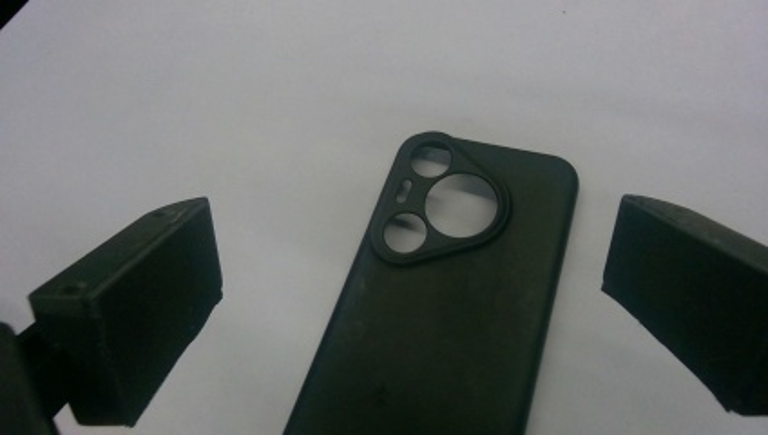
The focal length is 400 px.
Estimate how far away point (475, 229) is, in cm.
16.3
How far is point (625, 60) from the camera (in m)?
0.185
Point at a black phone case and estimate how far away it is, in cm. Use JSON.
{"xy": [424, 365], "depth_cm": 13.7}
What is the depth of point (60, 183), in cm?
23.5
